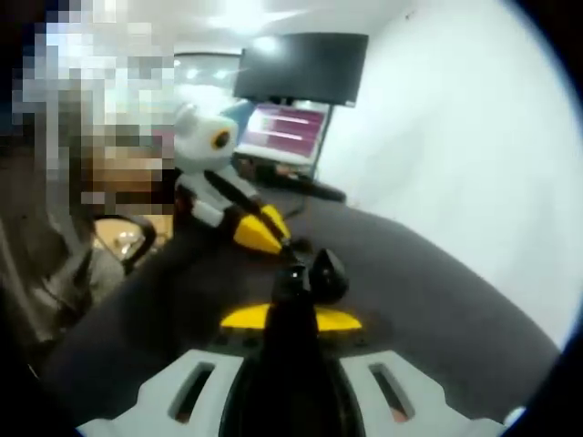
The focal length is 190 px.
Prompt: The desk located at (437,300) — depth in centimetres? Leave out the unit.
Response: 18.3

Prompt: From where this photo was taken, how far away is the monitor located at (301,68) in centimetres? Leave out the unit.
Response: 64.6

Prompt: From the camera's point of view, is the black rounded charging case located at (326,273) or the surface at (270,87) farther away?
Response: surface at (270,87)

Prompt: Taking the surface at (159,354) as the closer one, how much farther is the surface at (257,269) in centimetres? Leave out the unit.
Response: 11.3

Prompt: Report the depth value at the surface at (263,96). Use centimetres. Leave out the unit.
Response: 77.3

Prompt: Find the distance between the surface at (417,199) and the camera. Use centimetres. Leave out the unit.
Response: 71.7

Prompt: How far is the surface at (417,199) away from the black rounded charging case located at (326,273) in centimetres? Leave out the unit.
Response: 82.5

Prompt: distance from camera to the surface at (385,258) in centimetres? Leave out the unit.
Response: 29.8

